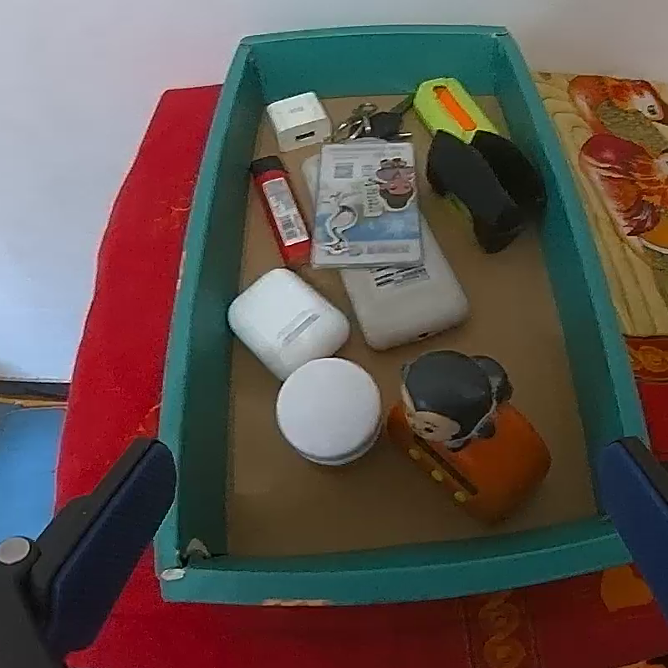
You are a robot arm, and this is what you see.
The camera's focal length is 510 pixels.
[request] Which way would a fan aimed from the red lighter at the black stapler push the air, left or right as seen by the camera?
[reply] right
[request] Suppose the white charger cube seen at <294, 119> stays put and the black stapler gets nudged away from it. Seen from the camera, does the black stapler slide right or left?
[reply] right
